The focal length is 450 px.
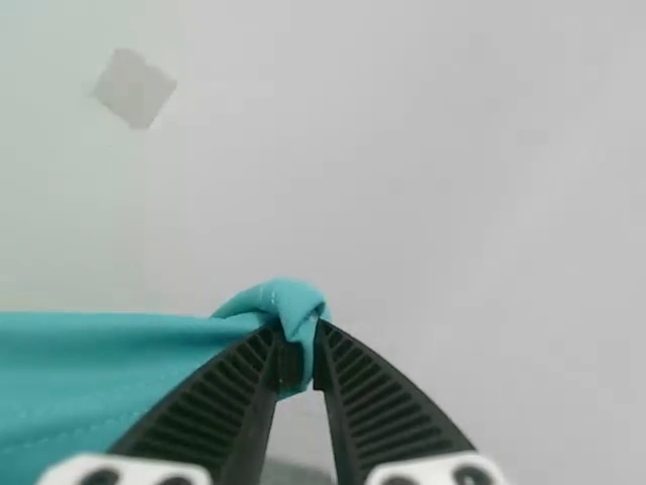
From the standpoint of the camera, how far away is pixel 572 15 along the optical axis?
1.608 feet

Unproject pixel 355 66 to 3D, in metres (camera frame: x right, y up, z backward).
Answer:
(0.024, 0.193, -0.499)

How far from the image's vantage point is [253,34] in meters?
0.500

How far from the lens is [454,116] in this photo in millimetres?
498

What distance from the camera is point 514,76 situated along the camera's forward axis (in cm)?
49.8

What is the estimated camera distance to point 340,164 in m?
0.501

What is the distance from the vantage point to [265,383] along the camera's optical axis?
0.107 meters

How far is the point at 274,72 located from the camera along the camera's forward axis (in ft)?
1.637

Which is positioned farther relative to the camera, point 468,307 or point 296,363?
point 468,307

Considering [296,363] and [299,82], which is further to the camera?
[299,82]

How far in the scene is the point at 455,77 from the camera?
0.497 metres

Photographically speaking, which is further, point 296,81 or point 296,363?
point 296,81

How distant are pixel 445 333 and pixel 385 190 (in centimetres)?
17.2

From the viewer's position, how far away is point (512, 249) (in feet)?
1.627

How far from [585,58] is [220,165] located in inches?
16.05

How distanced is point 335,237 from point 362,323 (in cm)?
10.0

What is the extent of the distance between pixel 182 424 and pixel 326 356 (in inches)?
1.43

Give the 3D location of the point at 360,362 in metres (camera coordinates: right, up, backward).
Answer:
(0.006, -0.028, -0.106)

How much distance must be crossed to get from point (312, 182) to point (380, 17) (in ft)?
0.641

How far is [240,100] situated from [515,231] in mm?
331

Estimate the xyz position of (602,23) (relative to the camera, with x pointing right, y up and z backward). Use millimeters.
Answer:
(286, 233, -485)
